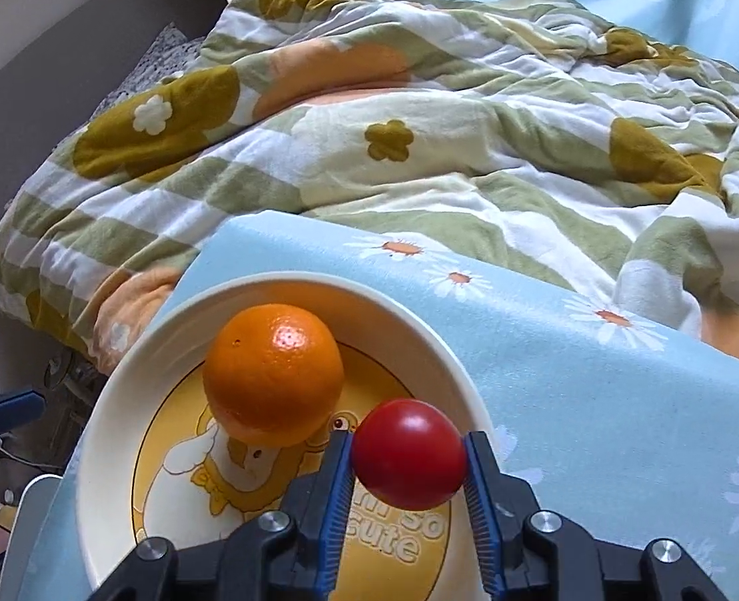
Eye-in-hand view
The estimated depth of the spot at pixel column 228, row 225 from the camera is 28.3 centimetres.
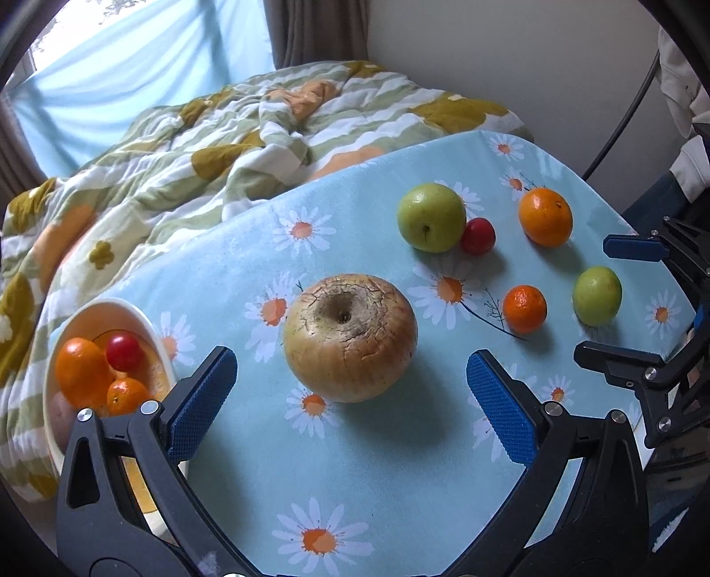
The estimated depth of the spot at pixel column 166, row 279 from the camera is 21.3 centimetres.
